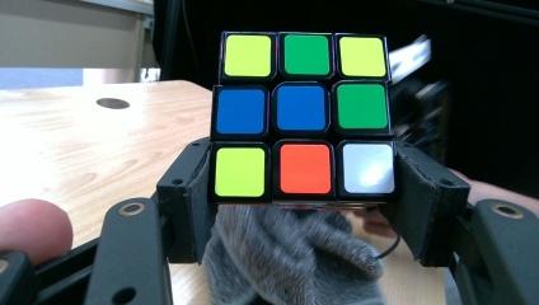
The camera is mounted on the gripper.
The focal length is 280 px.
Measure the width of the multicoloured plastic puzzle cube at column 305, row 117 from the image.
2.4 inches
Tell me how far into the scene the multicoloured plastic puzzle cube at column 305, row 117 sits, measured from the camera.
3.7 inches
